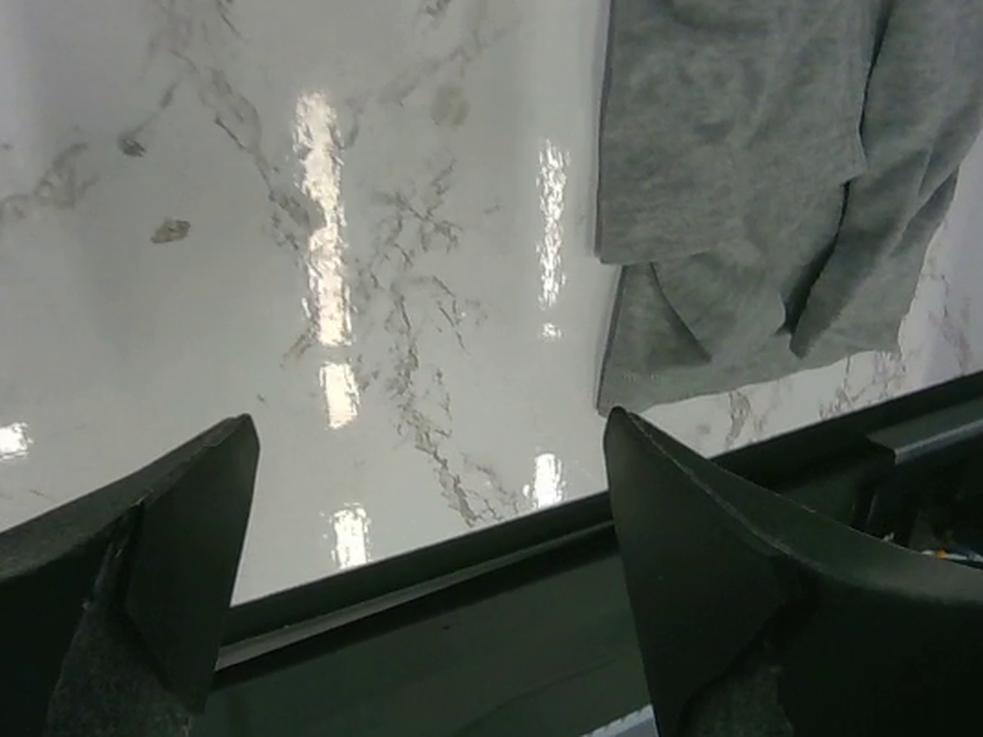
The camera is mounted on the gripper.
how far away is the grey cloth near (797,85) from the camera in this shot

0.278 m

Lateral offset, tool tip to the grey cloth near (797,85)?

right: 0.144 m

